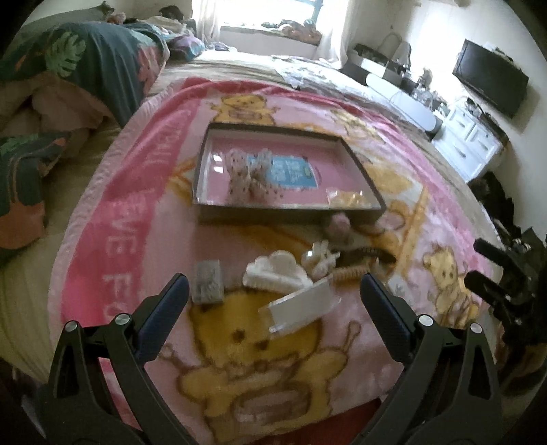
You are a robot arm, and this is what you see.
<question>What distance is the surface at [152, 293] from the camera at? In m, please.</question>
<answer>Somewhere near 0.198 meters.</answer>
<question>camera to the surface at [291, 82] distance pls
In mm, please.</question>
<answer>I'd say 817 millimeters.</answer>
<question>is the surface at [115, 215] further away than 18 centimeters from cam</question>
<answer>Yes.</answer>
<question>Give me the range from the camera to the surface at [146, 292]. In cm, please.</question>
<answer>Close to 19.7 centimeters.</answer>
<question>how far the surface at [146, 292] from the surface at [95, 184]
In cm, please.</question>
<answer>It's about 22.6 centimeters.</answer>
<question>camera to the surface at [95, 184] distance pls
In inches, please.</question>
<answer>Approximately 10.4 inches.</answer>
